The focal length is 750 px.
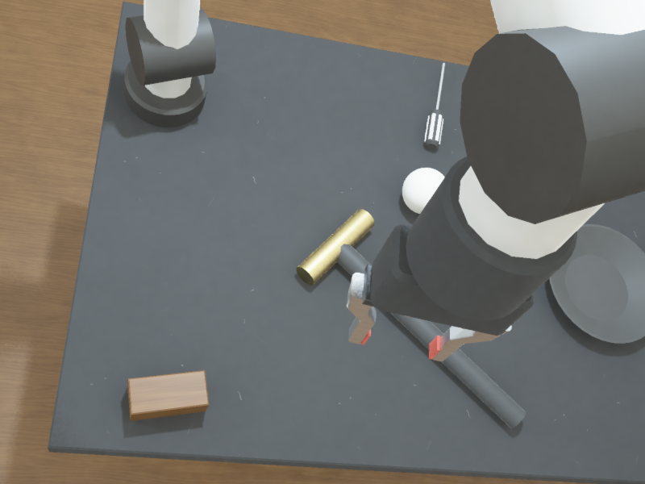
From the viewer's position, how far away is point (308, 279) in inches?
33.28

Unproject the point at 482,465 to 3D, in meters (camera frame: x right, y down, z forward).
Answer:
(0.176, 0.245, 0.823)

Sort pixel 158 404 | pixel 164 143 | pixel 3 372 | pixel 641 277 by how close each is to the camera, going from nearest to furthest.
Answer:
pixel 158 404, pixel 164 143, pixel 641 277, pixel 3 372

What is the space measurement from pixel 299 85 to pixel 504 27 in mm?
689

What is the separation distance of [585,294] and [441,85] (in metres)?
0.331

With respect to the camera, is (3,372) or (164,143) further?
(3,372)

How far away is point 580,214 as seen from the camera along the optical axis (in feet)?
1.031

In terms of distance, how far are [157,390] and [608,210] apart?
2.106 feet

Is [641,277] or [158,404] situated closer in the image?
[158,404]

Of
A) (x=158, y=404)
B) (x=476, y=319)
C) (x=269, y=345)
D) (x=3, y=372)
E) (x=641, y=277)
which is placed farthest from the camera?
(x=3, y=372)

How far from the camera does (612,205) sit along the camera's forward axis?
1.017 meters

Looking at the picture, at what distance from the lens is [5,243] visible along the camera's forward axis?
1397mm

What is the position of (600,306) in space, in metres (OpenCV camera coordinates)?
(0.349, 0.080, 0.941)

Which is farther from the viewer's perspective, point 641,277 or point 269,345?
point 641,277

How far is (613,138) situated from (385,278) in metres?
0.163

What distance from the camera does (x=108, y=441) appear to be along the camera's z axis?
0.736 meters

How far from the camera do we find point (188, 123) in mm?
902

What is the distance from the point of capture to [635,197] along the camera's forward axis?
1033 millimetres

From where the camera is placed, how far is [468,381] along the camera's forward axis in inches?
33.00

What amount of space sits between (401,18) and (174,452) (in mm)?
1404

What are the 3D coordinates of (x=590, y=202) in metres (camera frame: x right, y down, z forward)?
(0.099, -0.014, 0.277)

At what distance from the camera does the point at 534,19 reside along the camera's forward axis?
0.917ft

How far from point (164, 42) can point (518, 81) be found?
1.906 ft
